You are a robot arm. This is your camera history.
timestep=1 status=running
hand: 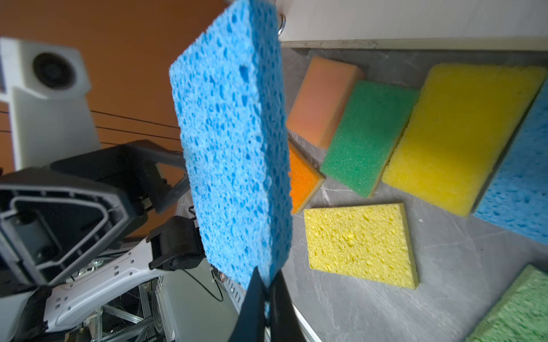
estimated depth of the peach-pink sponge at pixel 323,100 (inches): 10.0
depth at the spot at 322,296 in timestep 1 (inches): 10.6
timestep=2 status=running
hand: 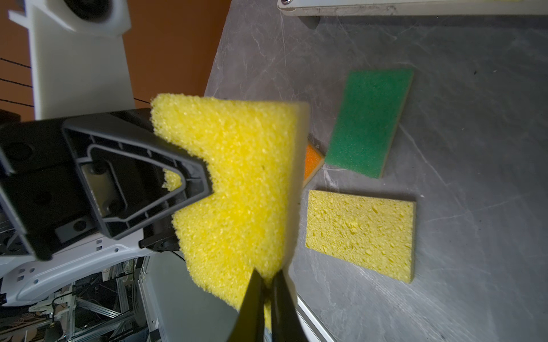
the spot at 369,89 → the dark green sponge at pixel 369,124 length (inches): 1.5
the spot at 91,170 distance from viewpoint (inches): 4.1
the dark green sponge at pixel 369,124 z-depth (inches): 8.9
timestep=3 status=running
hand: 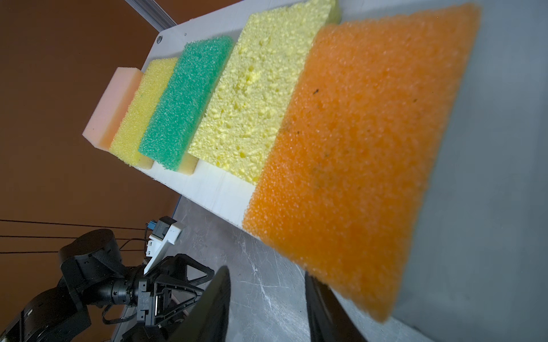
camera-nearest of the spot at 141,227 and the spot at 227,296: spot at 227,296
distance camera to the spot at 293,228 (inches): 3.3
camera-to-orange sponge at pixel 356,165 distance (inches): 3.1
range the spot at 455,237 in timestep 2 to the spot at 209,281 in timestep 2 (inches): 8.9
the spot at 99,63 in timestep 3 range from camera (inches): 20.7
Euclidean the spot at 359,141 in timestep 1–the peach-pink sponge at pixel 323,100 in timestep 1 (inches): 2.7
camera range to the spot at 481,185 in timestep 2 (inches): 6.9
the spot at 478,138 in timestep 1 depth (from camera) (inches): 6.2
